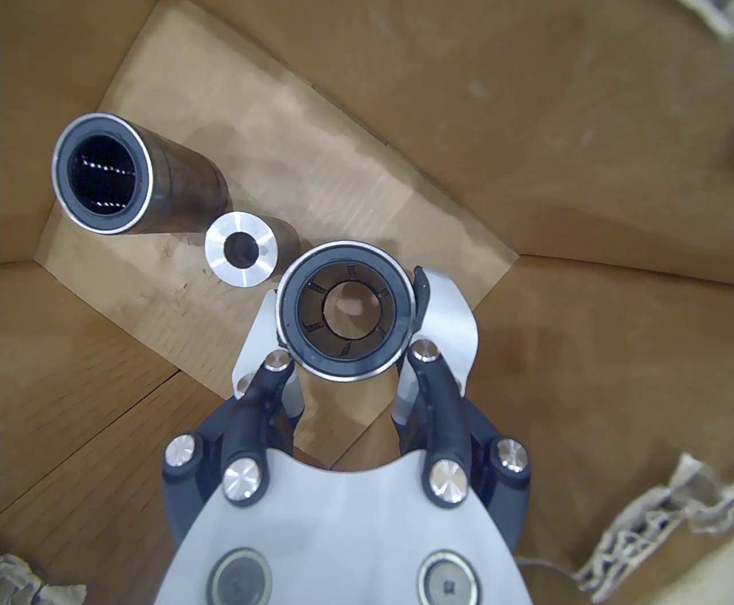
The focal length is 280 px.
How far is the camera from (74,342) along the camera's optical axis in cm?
16.6

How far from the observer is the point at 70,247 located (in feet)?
0.617

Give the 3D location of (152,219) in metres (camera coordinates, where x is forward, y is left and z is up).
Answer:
(0.120, 0.091, 0.032)

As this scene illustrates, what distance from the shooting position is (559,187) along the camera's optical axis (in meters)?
0.089

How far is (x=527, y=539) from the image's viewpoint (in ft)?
0.239

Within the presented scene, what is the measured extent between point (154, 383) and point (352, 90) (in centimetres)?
21.8

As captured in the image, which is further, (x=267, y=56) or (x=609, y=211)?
(x=267, y=56)

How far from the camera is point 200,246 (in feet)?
0.608

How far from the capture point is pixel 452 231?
6.93 inches

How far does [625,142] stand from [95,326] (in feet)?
0.935

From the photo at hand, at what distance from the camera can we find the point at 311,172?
173 mm

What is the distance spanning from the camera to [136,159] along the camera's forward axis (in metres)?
0.110

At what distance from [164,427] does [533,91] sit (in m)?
0.231

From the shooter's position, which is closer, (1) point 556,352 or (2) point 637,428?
(2) point 637,428

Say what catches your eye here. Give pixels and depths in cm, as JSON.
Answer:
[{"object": "aluminium sleeve", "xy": [242, 247], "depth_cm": 14.4}, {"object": "short linear bearing", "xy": [310, 313], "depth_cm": 11.1}, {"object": "longer bearing", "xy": [113, 171], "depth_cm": 12.9}]

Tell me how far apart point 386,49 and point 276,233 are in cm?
9.1

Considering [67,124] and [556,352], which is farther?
[67,124]

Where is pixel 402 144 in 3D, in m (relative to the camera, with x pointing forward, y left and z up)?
(0.151, -0.027, 0.083)
